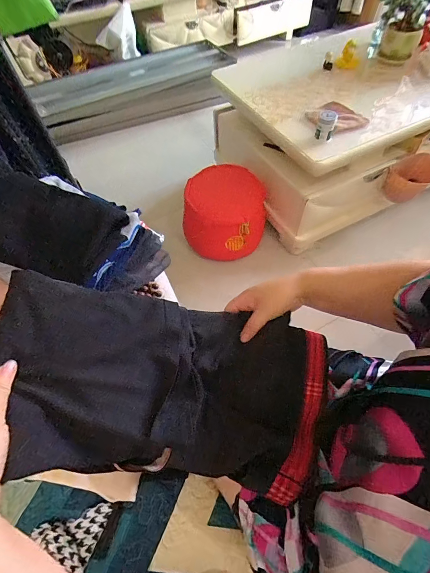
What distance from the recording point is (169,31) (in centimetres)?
200.3

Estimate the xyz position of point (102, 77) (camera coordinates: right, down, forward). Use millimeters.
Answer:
(-800, -1488, 2130)

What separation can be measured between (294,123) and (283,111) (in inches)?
3.78

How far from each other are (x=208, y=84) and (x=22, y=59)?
3.594ft

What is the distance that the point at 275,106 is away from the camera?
1.043 m

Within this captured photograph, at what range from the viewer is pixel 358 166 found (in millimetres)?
1016

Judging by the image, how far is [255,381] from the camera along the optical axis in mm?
450

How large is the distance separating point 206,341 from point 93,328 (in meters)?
0.162

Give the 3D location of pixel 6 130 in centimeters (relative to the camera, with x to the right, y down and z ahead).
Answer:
(-53.8, -40.4, 77.2)

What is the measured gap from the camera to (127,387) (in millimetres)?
350

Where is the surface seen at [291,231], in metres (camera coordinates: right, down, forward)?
(0.316, -0.227, 1.231)

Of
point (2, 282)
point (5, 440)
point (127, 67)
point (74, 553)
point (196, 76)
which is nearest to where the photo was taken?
point (5, 440)

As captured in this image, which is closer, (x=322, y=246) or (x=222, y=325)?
(x=222, y=325)

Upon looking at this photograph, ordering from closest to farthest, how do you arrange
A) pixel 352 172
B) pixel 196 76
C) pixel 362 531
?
pixel 362 531, pixel 352 172, pixel 196 76

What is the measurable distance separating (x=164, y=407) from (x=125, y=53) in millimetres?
2378

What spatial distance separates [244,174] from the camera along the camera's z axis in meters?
1.173

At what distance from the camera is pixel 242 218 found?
43.04 inches

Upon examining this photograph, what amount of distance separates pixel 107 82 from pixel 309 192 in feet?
6.418

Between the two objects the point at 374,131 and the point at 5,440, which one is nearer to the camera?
the point at 5,440

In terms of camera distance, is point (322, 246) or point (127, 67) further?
point (127, 67)

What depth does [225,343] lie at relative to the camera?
0.458 metres

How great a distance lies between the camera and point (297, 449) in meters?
0.411

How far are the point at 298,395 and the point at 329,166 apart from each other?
0.731 metres
